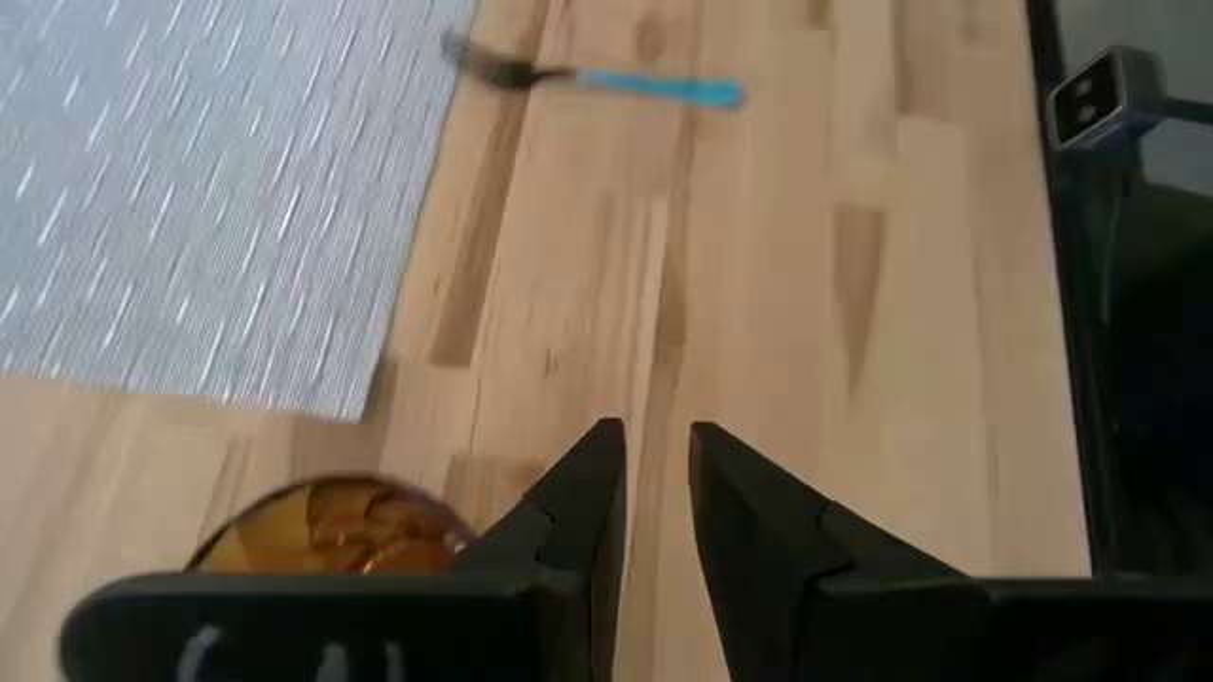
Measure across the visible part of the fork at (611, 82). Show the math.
Real size ≈ 17.6 cm
Edge pixels: (445, 54), (738, 105)
Apparent size = √((738 − 445)² + (105 − 54)²) = 297 px
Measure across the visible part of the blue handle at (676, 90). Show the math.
Real size ≈ 9.9 cm
Edge pixels: (582, 84), (742, 95)
Apparent size = √((742 − 582)² + (95 − 84)²) = 160 px
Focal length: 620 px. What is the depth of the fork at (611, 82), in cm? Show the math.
Distance from the camera = focal length × real size ÷ apparent size = 620 × 17.6 ÷ 297 = 36.7 cm
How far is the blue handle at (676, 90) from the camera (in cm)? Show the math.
Distance from the camera = focal length × real size ÷ apparent size = 620 × 9.9 ÷ 160 = 38.4 cm
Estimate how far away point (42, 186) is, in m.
0.299
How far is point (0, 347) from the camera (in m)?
0.275
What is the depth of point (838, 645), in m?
0.054
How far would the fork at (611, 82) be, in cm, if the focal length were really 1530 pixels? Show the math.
Distance from the camera = focal length × real size ÷ apparent size = 1530 × 17.6 ÷ 297 = 90.7 cm
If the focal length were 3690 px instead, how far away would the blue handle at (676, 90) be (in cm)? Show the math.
Distance from the camera = focal length × real size ÷ apparent size = 3690 × 9.9 ÷ 160 = 228.3 cm
